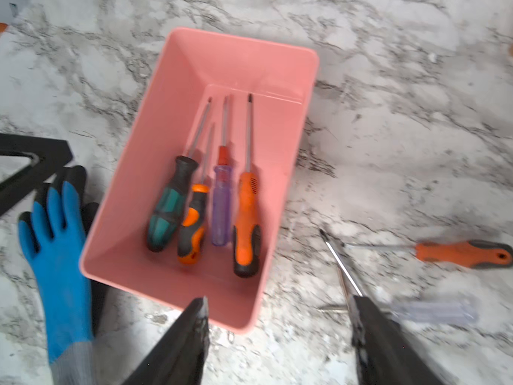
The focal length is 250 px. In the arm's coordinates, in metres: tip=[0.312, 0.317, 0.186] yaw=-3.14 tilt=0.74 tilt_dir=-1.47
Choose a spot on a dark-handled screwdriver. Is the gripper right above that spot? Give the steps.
Dark-handled screwdriver: at (166, 216)
Spot straight below the gripper: (289, 271)
Offset right in the picture: about -0.126 m
Offset up in the picture: about 0.050 m
Picture right, in the arm's axes = (cos(yaw), sin(yaw)) = (cos(-3.14), sin(-3.14)) = (-1.000, -0.002)
Picture up, in the arm's axes = (-sin(yaw), cos(yaw)) = (0.002, -1.000)
Move = offset right * picture right + offset up * picture up = -0.126 * (-1.000, -0.002) + 0.050 * (0.002, -1.000) = (0.126, -0.050) m
New position = tip + move = (0.312, 0.317) + (0.126, -0.050) = (0.438, 0.267) m
Length of the move = sqrt(0.126^2 + (-0.050)^2) = 0.136 m
Lined up (within 0.02 m)? 0.136 >= 0.02, so no
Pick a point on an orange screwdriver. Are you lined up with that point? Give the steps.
Orange screwdriver: at (246, 230)
Spot straight below the gripper: (289, 271)
Offset right in the picture: about -0.042 m
Offset up in the picture: about 0.038 m
Picture right, in the arm's axes = (cos(yaw), sin(yaw)) = (cos(-3.14), sin(-3.14)) = (-1.000, -0.002)
Picture up, in the arm's axes = (-sin(yaw), cos(yaw)) = (0.002, -1.000)
Move = offset right * picture right + offset up * picture up = -0.042 * (-1.000, -0.002) + 0.038 * (0.002, -1.000) = (0.042, -0.038) m
New position = tip + move = (0.312, 0.317) + (0.042, -0.038) = (0.354, 0.279) m
Length of the move = sqrt(0.042^2 + (-0.038)^2) = 0.057 m
Lined up (within 0.02 m)? 0.057 >= 0.02, so no
